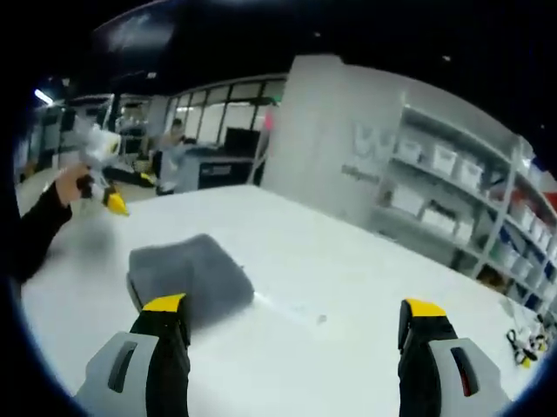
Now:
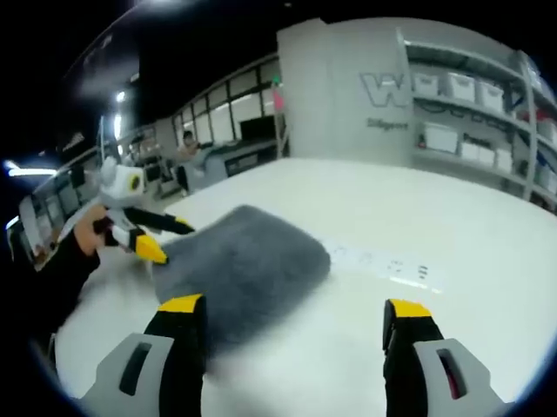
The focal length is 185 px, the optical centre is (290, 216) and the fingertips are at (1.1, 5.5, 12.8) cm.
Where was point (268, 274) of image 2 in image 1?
[208, 293]
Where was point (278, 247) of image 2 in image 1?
[220, 276]
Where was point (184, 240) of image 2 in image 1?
[154, 249]
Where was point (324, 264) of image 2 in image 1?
[248, 297]
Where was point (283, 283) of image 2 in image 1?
[217, 302]
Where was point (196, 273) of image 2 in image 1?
[161, 281]
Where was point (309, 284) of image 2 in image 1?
[232, 307]
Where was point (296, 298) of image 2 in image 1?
[221, 315]
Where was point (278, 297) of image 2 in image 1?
[209, 310]
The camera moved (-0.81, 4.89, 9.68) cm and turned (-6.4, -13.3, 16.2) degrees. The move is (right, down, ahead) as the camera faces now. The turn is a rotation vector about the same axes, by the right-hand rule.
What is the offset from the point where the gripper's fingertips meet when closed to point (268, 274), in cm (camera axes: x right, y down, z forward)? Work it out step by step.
Same point in image 1: (208, 293)
Lens distortion: too large to triangulate
Estimated depth: about 19.2 cm
Right of the camera: about -2.3 cm
Down from the camera: about 6.2 cm
Offset = (right, down, depth) - fingertips = (-2.3, 6.2, 19.2) - (1.1, 5.5, 12.8) = (-3.4, 0.7, 6.4) cm
Between the fingers? no
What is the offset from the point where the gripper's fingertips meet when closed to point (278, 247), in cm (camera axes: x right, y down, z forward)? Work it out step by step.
Same point in image 1: (220, 276)
Lens distortion: too large to triangulate
Estimated depth: about 21.7 cm
Right of the camera = (x - centre x) * depth / focal length = (278 - 290) * 21.7 / 185 = -1.4 cm
Down from the camera = (y - centre y) * depth / focal length = (247 - 216) * 21.7 / 185 = 3.6 cm
Offset = (right, down, depth) - fingertips = (-1.4, 3.6, 21.7) - (1.1, 5.5, 12.8) = (-2.5, -1.9, 8.9) cm
Between the fingers? no
